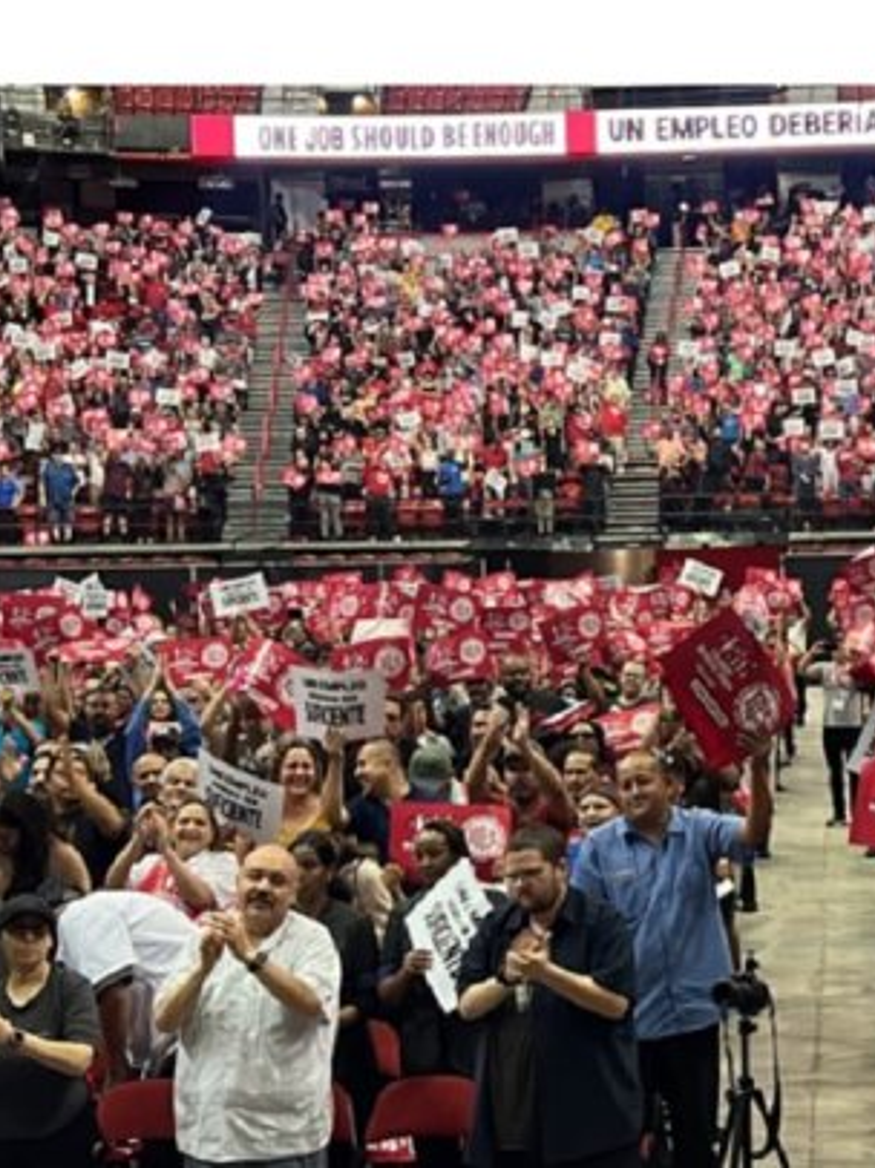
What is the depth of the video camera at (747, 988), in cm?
829.7
